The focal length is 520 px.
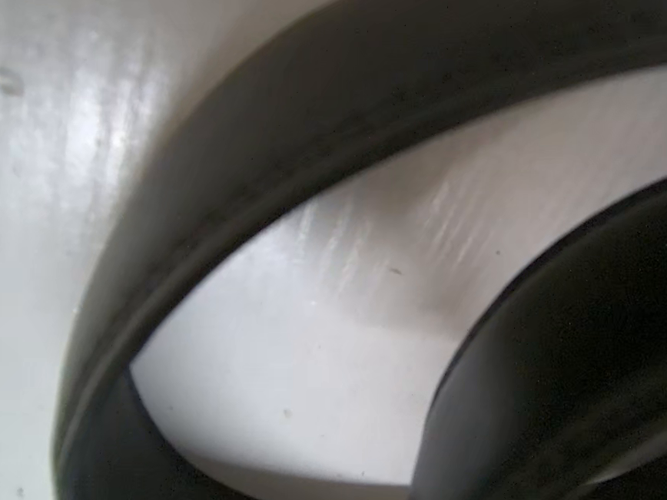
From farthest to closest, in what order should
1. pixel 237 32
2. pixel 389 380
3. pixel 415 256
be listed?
pixel 389 380 → pixel 415 256 → pixel 237 32

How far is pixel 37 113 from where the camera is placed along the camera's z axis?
2.99 inches

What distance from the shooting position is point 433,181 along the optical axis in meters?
0.09

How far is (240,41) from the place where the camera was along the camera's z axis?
7.1 cm

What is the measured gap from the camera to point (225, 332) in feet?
0.35

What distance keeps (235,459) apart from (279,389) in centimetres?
3.0

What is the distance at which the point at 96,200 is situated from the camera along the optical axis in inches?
3.35

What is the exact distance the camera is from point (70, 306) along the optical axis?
0.10m

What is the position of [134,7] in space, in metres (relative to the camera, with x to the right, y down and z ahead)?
(-0.024, -0.028, 0.068)

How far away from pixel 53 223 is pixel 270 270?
34 mm

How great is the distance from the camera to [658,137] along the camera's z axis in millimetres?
84

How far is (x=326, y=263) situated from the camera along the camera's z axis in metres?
0.10

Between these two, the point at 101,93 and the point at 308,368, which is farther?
the point at 308,368

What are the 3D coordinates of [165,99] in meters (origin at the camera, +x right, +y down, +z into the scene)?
(-0.022, -0.019, 0.076)

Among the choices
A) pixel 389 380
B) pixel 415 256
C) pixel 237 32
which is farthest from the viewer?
pixel 389 380

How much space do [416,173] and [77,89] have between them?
4.9cm

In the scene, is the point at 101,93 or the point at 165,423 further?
the point at 165,423

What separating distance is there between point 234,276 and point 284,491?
8.1 cm

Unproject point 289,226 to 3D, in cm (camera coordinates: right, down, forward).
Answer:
(-0.7, -0.4, 9.1)

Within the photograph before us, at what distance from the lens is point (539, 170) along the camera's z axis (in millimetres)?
87

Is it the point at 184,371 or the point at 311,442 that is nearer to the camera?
the point at 184,371

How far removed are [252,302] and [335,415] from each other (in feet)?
0.14
